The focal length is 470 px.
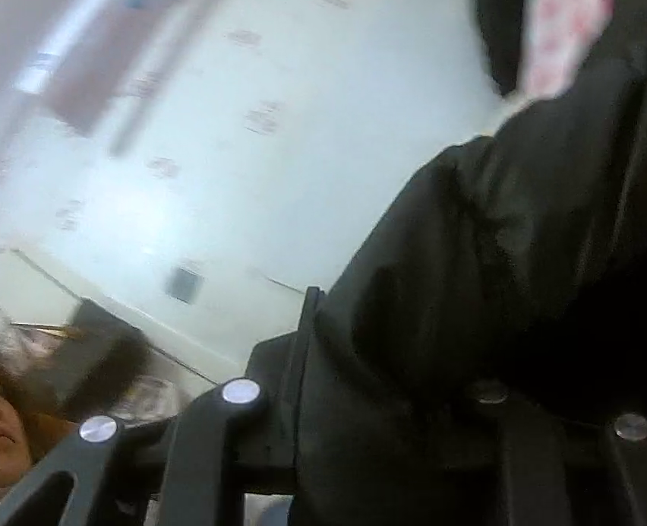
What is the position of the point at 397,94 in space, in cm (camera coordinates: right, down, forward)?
(21.5, -48.8, 128.8)

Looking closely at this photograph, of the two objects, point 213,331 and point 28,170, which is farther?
point 28,170

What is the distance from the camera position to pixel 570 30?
0.823 meters

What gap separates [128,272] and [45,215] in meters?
0.447

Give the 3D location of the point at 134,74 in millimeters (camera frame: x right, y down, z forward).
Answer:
(-697, -650, 1489)

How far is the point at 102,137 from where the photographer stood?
56.99 inches

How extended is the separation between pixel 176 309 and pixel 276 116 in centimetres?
63.2

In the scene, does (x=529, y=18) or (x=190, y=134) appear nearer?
(x=529, y=18)

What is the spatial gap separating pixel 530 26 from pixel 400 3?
1.762 feet

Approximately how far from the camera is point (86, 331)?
4.005 feet

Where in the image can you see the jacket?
[625,251]

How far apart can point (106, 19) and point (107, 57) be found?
137 millimetres

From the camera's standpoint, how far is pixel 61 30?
138.9 cm

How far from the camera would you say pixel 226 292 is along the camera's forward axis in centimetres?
123.8

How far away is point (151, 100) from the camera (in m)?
1.442

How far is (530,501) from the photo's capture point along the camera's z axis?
6.6cm

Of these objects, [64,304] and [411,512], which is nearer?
[411,512]

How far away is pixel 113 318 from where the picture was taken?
1.254m
